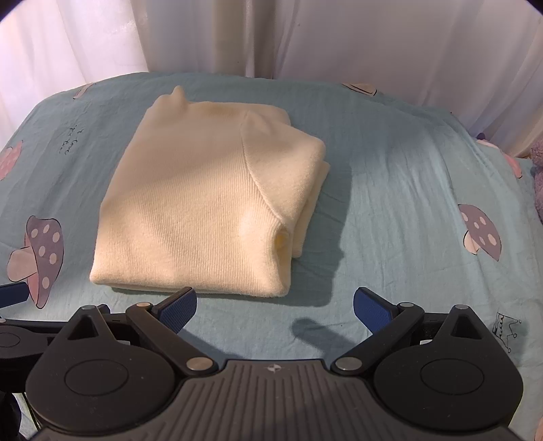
Is it the case that the surface at [270, 242] is closer to the camera than the surface at [337, 246]?
Answer: Yes
Could you estimate how far the surface at [71, 149] is from the camera? I need it in cm. Write numbers in words.
Answer: Thirty-three centimetres
I'd like the distance from the camera to the surface at [144, 297]. I need it in cm. Write numbers in words.
Answer: Twenty-two centimetres
what depth is the surface at [330, 353] at
I need it in cm. Write numbers in words.
Answer: Twenty centimetres
What's the depth of the surface at [452, 299] in this frame? I need it in cm. Write numbers in words.
Answer: Twenty-three centimetres
Tell me the distance between the surface at [270, 242] and the surface at [71, 149]. I need it in cm. Write numbers in words.
Answer: Forty-one centimetres
